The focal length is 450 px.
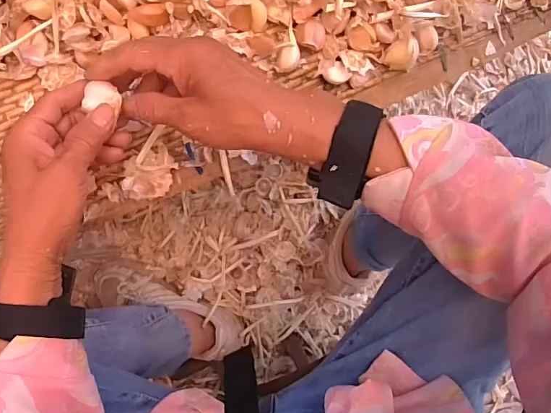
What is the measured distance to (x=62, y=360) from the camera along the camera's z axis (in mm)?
241

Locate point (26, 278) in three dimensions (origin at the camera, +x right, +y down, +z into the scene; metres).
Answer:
(-0.146, 0.043, 0.231)

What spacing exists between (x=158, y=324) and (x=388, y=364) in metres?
0.297

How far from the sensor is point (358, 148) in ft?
0.837

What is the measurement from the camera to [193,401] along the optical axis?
1.205 ft

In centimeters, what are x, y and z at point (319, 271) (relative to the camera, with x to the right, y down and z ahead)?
(6.7, 9.3, 64.7)

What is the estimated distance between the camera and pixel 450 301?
0.327 meters

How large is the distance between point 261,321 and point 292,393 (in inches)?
10.90

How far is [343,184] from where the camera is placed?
10.08 inches

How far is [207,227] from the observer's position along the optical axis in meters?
0.606

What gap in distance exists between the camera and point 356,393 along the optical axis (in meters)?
0.298

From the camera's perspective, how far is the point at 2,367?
21.8 centimetres

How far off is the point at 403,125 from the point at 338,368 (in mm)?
208

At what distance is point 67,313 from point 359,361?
23.2cm

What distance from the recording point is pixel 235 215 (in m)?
0.599

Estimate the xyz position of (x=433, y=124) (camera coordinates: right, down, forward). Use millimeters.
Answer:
(102, -50, 264)
